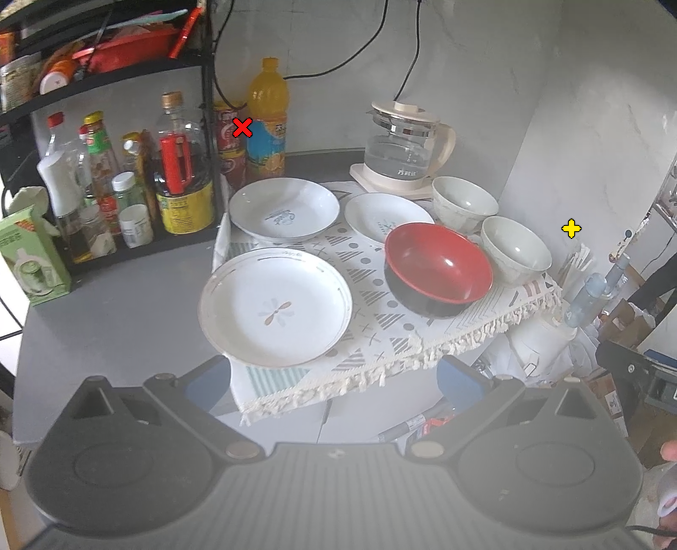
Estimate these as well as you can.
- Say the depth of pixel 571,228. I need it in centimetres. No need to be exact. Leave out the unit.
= 95
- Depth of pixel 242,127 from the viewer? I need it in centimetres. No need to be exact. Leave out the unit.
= 57
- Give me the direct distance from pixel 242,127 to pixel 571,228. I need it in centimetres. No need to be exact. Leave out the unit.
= 116
